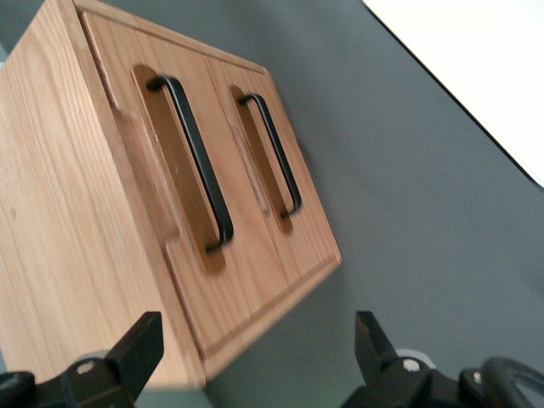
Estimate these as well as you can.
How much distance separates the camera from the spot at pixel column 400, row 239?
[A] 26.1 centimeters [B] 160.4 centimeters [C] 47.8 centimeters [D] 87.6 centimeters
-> [C] 47.8 centimeters
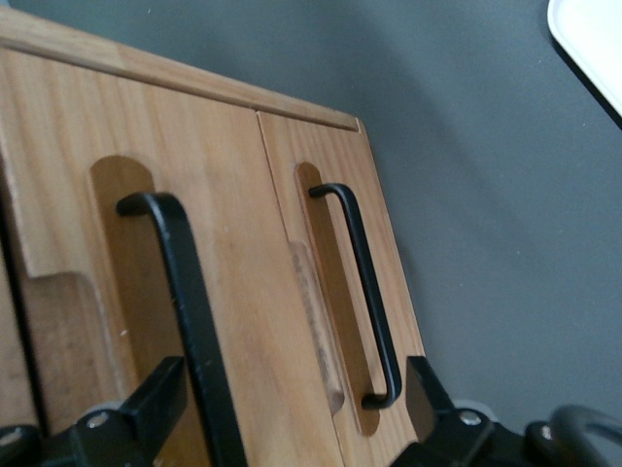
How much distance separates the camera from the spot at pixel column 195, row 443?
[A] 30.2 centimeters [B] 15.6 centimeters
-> [B] 15.6 centimeters
